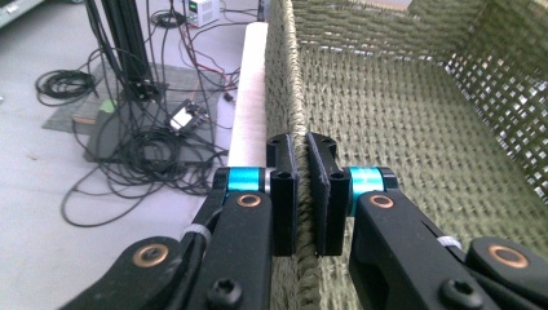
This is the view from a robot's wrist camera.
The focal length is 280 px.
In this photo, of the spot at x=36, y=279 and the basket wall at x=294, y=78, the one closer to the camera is the basket wall at x=294, y=78.
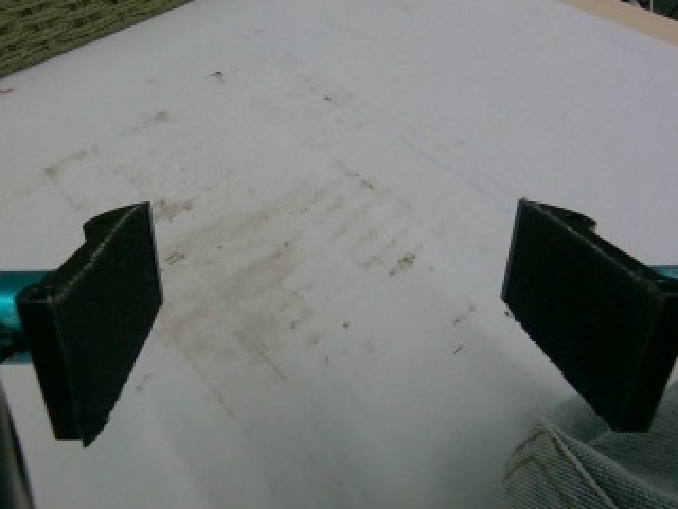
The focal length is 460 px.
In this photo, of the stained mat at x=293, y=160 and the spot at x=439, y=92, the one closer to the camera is the stained mat at x=293, y=160.
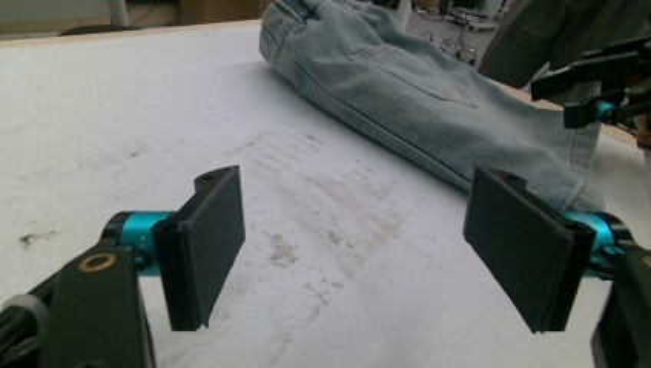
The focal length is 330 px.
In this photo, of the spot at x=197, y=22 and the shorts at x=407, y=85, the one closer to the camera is the shorts at x=407, y=85.
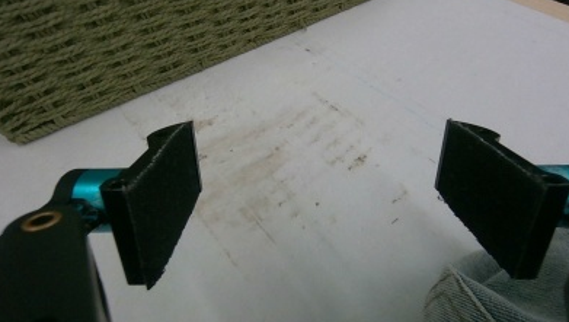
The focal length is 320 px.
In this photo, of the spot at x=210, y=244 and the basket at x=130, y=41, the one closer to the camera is the spot at x=210, y=244.
